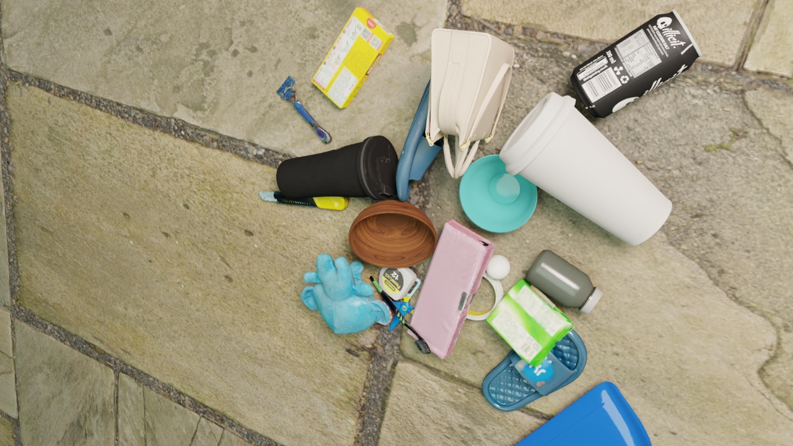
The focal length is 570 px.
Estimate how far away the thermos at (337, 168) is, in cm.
98.4
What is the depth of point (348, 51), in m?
0.942
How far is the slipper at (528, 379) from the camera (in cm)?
93.9
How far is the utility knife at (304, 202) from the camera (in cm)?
107.4
